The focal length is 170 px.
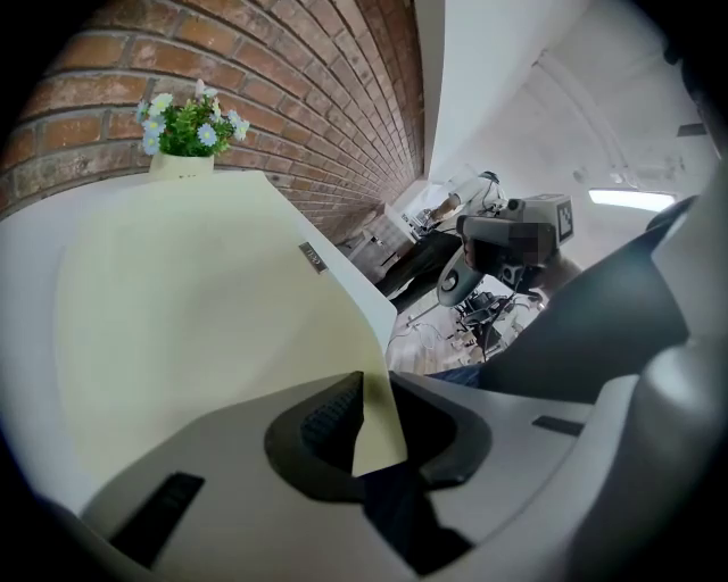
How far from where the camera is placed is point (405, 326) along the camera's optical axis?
196.1cm

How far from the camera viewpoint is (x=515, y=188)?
215.0 centimetres

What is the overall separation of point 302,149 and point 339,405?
2.374 ft

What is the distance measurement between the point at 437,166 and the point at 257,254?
2.453 m

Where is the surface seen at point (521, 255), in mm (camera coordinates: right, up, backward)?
(219, 50, -198)

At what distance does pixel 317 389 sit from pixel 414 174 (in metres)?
2.603

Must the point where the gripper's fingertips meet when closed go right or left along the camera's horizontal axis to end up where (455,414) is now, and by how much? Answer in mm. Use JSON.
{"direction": "right", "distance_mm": 25}

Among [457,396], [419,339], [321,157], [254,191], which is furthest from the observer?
[419,339]

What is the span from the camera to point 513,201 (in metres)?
0.203

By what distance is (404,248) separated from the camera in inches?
59.07

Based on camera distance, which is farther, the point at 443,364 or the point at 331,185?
the point at 443,364

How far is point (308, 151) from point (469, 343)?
3.364m

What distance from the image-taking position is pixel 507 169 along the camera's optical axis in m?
2.043

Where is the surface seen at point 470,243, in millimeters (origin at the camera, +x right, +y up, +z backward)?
(145, 67, -222)

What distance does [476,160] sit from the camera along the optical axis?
2161 mm

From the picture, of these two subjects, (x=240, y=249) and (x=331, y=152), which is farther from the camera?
(x=331, y=152)

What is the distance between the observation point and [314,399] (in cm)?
7.0

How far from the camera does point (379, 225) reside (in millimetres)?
1415

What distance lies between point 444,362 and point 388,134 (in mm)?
2397

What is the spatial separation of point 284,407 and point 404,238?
1510 millimetres

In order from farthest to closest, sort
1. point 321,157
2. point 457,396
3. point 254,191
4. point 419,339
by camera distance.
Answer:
1. point 419,339
2. point 321,157
3. point 254,191
4. point 457,396

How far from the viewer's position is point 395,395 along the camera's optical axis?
88mm

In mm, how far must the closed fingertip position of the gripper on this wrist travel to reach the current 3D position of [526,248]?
236

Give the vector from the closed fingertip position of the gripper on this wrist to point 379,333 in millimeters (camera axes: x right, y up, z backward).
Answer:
(12, -40, -248)

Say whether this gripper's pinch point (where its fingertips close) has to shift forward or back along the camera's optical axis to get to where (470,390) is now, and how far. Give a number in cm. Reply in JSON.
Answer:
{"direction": "back", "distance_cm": 4.4}

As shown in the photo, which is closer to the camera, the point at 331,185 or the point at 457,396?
the point at 457,396

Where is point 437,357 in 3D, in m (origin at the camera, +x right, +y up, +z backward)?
(0.856, -0.859, -2.006)
